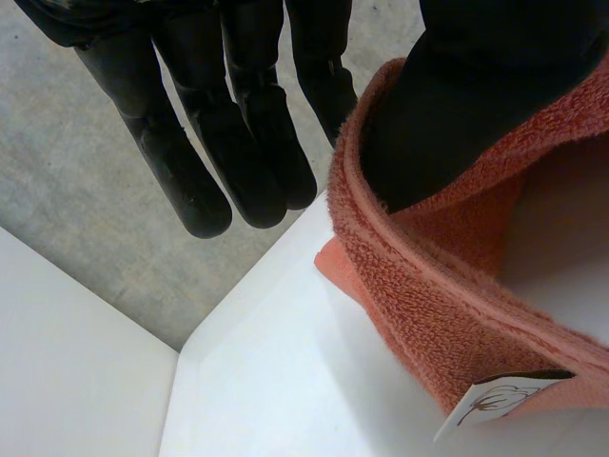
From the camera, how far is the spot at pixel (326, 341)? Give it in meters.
Its depth is about 0.306 m.
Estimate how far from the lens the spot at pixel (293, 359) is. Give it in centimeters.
I'd estimate 32.6 cm.
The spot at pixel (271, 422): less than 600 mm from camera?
yes
